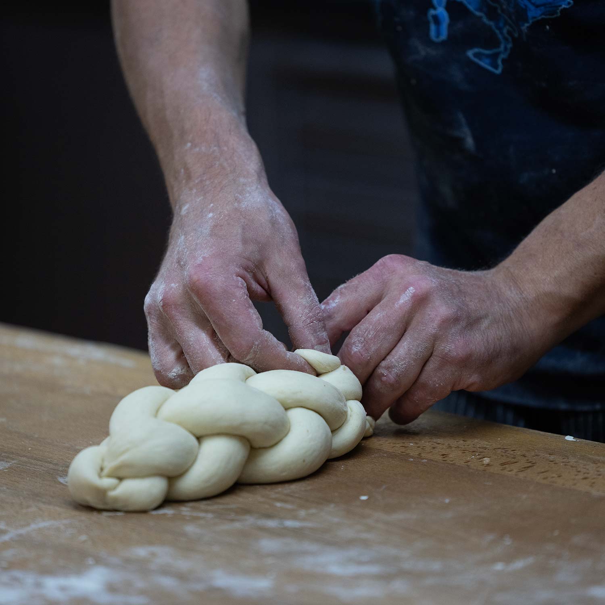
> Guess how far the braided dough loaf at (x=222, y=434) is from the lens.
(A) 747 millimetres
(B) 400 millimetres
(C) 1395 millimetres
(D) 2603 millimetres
A
